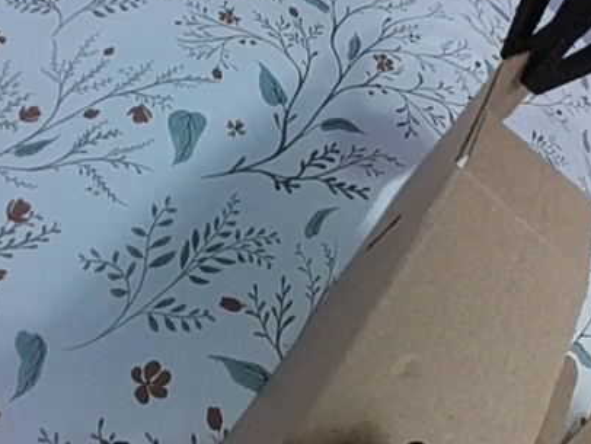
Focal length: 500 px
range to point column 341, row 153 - 26.7 centimeters.
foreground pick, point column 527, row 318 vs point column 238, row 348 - Point column 527, row 318.
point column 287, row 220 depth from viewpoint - 23.7 centimeters.
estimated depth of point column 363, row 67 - 30.6 centimeters.
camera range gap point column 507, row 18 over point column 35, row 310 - 23.9 centimeters.
